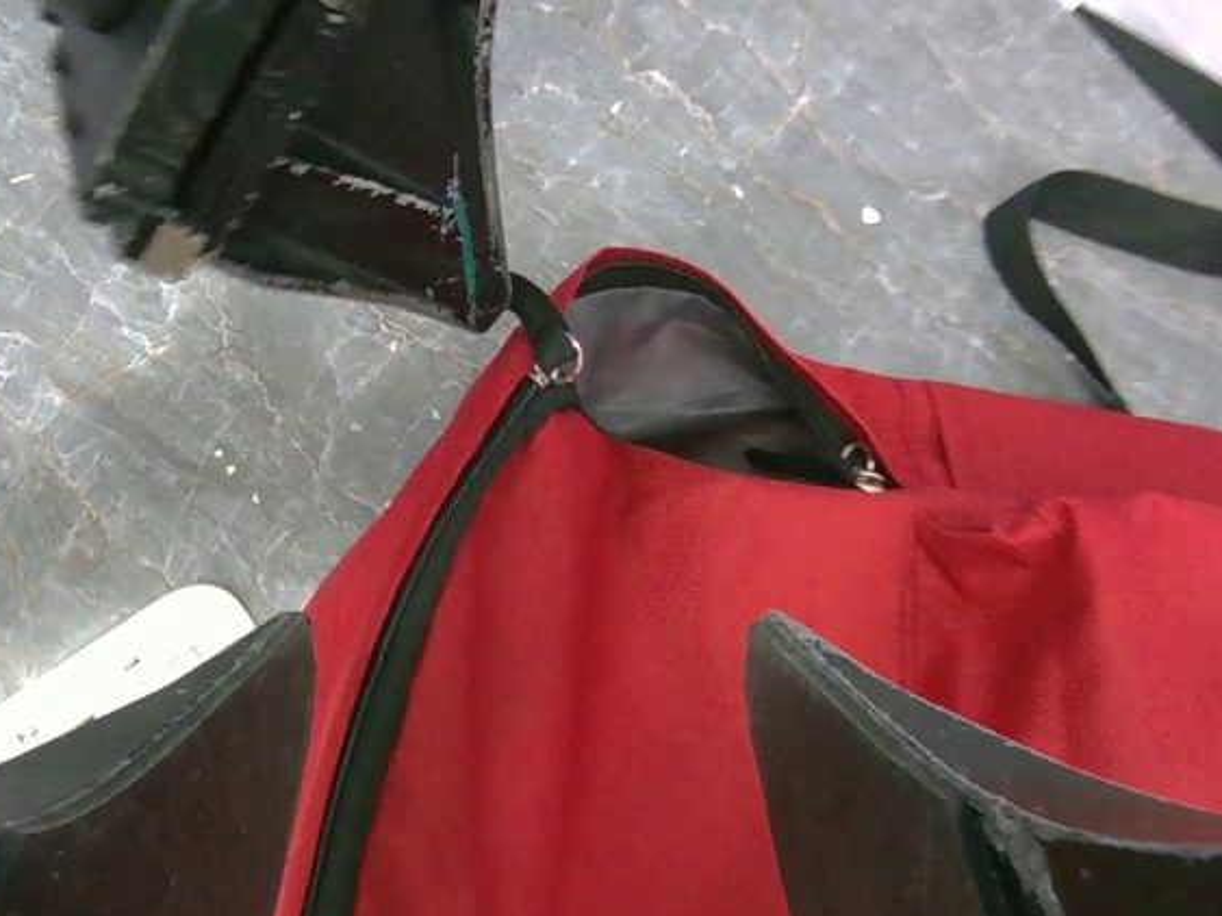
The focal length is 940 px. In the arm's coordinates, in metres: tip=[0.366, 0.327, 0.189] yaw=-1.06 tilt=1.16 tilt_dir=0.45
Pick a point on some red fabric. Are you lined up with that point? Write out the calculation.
Red fabric: at (1136, 587)
Spot straight below the gripper: (488, 684)
Error right in the picture ≈ 0.156 m
Error up in the picture ≈ 0.023 m
Picture right, in the arm's axes = (cos(yaw), sin(yaw)) = (cos(-1.06), sin(-1.06)) = (0.489, -0.872)
Picture up, in the arm's axes = (-sin(yaw), cos(yaw)) = (0.872, 0.489)
Move = error right × picture right + error up × picture up = 0.156 × (0.489, -0.872) + 0.023 × (0.872, 0.489) = (0.096, -0.125) m
Target = tip + move = (0.366, 0.327) + (0.096, -0.125) = (0.462, 0.202) m
Length of the move = √(0.096² + (-0.125)²) = 0.158 m
Lined up (within 0.02 m)? 0.158 ≥ 0.02, so no
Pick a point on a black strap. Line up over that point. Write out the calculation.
Black strap: at (1110, 211)
Spot straight below the gripper: (488, 684)
Error right in the picture ≈ 0.257 m
Error up in the picture ≈ 0.202 m
Picture right, in the arm's axes = (cos(yaw), sin(yaw)) = (cos(-1.06), sin(-1.06)) = (0.489, -0.872)
Picture up, in the arm's axes = (-sin(yaw), cos(yaw)) = (0.872, 0.489)
Move = error right × picture right + error up × picture up = 0.257 × (0.489, -0.872) + 0.202 × (0.872, 0.489) = (0.302, -0.125) m
Target = tip + move = (0.366, 0.327) + (0.302, -0.125) = (0.668, 0.202) m
Length of the move = √(0.302² + (-0.125)²) = 0.327 m
Lined up to begin with (within 0.02 m)? 0.327 ≥ 0.02, so no
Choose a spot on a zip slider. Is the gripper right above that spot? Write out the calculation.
Zip slider: at (873, 482)
Spot straight below the gripper: (488, 684)
Error right in the picture ≈ 0.118 m
Error up in the picture ≈ 0.065 m
Picture right, in the arm's axes = (cos(yaw), sin(yaw)) = (cos(-1.06), sin(-1.06)) = (0.489, -0.872)
Picture up, in the arm's axes = (-sin(yaw), cos(yaw)) = (0.872, 0.489)
Move = error right × picture right + error up × picture up = 0.118 × (0.489, -0.872) + 0.065 × (0.872, 0.489) = (0.114, -0.071) m
Target = tip + move = (0.366, 0.327) + (0.114, -0.071) = (0.480, 0.256) m
Length of the move = √(0.114² + (-0.071)²) = 0.134 m
Lined up (within 0.02 m)? 0.134 ≥ 0.02, so no
